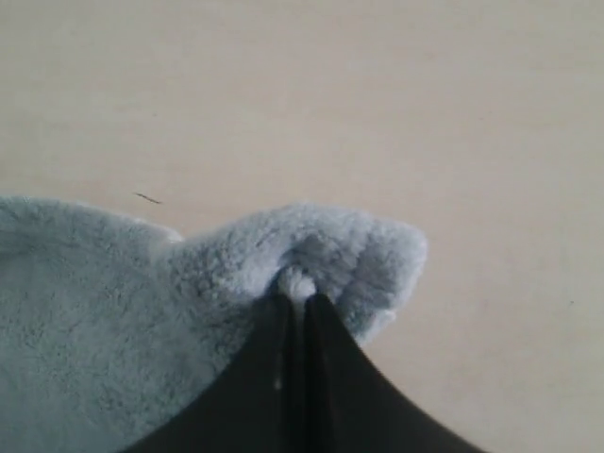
From the viewpoint of this photo, the spot at x=538, y=191 is 31.3 cm away.
The estimated distance from the spot at x=174, y=214 to the spot at x=510, y=274 is 22.5 cm.
Measured from the camera, the spot at x=197, y=188 is 31.9 cm away.
The distance from the spot at x=197, y=188 to the spot at x=474, y=130 is 19.4 cm.
The camera is separated from the spot at x=474, y=130 by 32.3 cm.
The Euclidean distance from the spot at x=538, y=191 to the spot at x=587, y=405 measures 13.6 cm.
